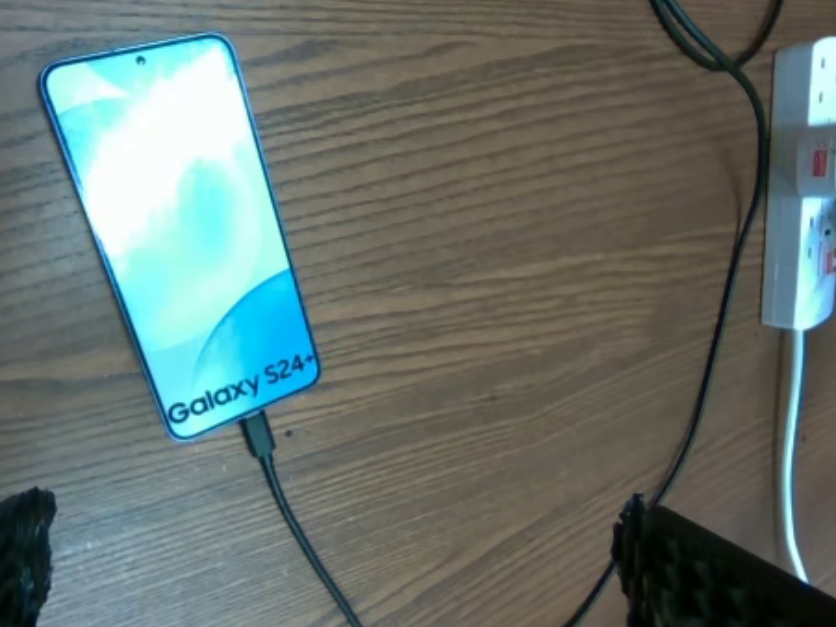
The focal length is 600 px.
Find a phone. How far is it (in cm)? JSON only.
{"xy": [147, 102], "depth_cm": 23.0}
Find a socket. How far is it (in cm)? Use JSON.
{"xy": [814, 65], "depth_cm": 40.3}
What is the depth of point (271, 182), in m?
0.265
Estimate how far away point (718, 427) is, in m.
0.464
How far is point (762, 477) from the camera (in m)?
0.509
